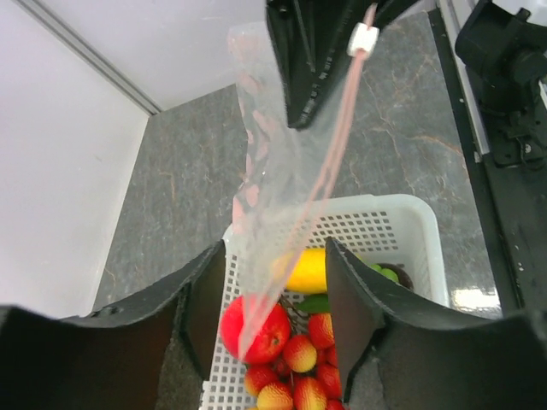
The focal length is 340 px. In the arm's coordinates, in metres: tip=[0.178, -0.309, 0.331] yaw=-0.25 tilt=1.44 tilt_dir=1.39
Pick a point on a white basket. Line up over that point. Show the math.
White basket: at (390, 228)
Where the gripper would land: (410, 343)
Gap right in the picture ≈ 0.012 m (as if seen from straight overhead; perspective puts the point's pixel left of the landing spot)
Gap up in the picture ≈ 0.118 m
Picture right, in the arm's axes = (cos(yaw), sin(yaw)) = (cos(-0.25), sin(-0.25)) = (0.969, -0.247)
Picture up, in the arm's axes = (-sin(yaw), cos(yaw)) = (0.247, 0.969)
Move = gap right × picture right + gap up × picture up = 0.012 × (0.969, -0.247) + 0.118 × (0.247, 0.969) = (0.041, 0.111) m
New position = tip + move = (0.178, -0.309) + (0.041, 0.111) = (0.219, -0.198) m
Length of the move = √(0.041² + 0.111²) = 0.118 m
Already lined up (within 0.02 m)? 0.118 ≥ 0.02, so no
